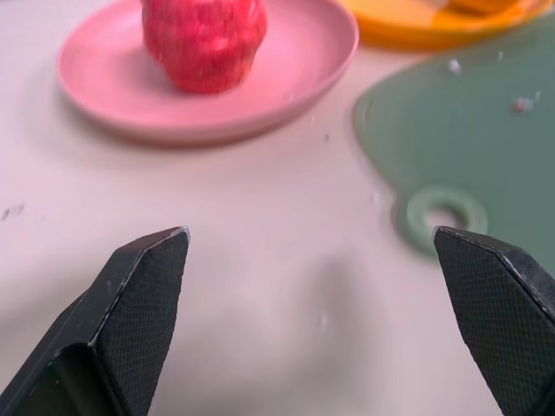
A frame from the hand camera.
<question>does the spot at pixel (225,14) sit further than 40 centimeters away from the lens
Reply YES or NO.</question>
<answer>NO</answer>
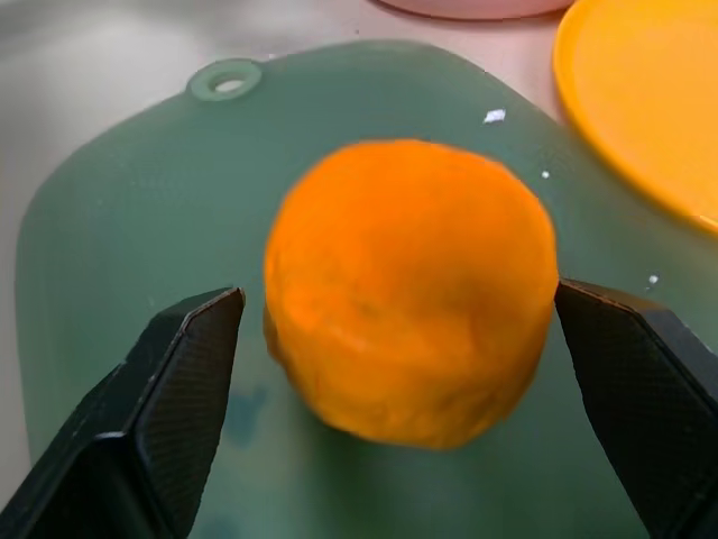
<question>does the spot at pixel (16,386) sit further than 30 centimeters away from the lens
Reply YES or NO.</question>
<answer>NO</answer>
